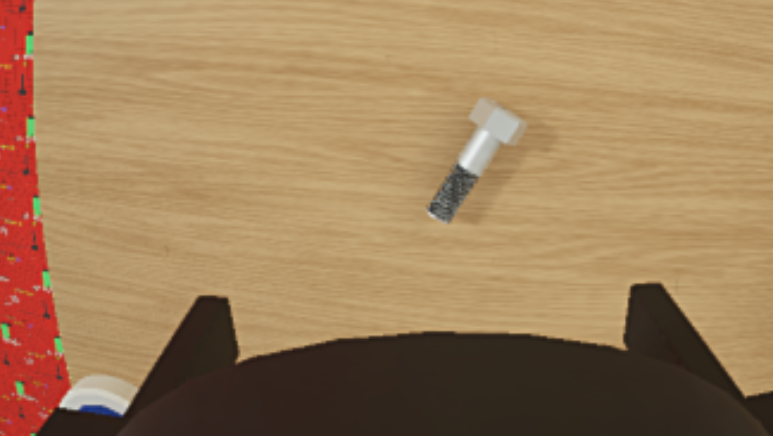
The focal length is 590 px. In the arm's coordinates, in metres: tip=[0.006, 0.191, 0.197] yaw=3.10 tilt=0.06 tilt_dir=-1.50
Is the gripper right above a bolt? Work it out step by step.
Bolt: pixel (476, 156)
Where the gripper would land: (427, 134)
Gap right in the image ≈ 0.024 m
Gap up in the image ≈ -0.008 m
Image right, in the arm's axes = (cos(yaw), sin(yaw)) = (cos(3.10), sin(3.10)) = (-0.999, 0.042)
Image up, in the arm's axes = (-sin(yaw), cos(yaw)) = (-0.042, -0.999)
Move = gap right × image right + gap up × image up = 0.024 × (-0.999, 0.042) + (-0.008) × (-0.042, -0.999) = (-0.024, 0.009) m
Target = tip + move = (0.006, 0.191) + (-0.024, 0.009) = (-0.018, 0.200) m
Distance to move = √((-0.024)² + 0.009²) = 0.026 m
Lined up (within 0.02 m)? 0.026 ≥ 0.02, so no
